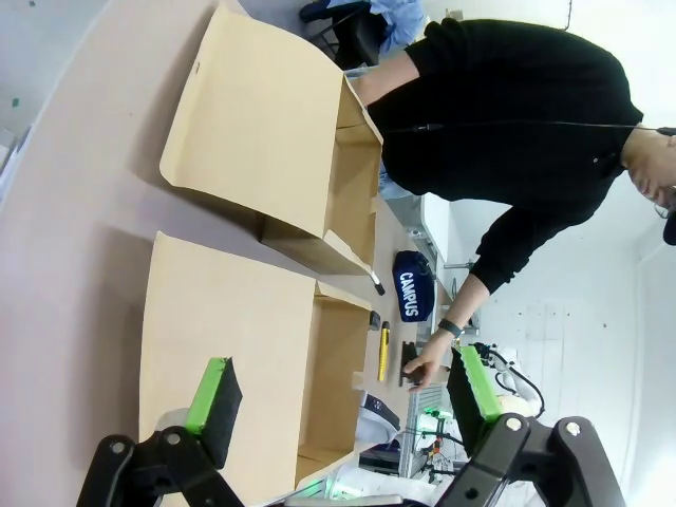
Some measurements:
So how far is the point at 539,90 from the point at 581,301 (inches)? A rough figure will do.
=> 139 in.
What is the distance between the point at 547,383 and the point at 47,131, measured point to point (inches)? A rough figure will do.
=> 159 in.
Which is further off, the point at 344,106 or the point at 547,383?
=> The point at 547,383.
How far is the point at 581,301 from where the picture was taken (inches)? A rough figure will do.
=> 132 in.
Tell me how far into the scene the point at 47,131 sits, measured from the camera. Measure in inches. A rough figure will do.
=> 8 in.
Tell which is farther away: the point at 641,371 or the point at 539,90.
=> The point at 641,371.
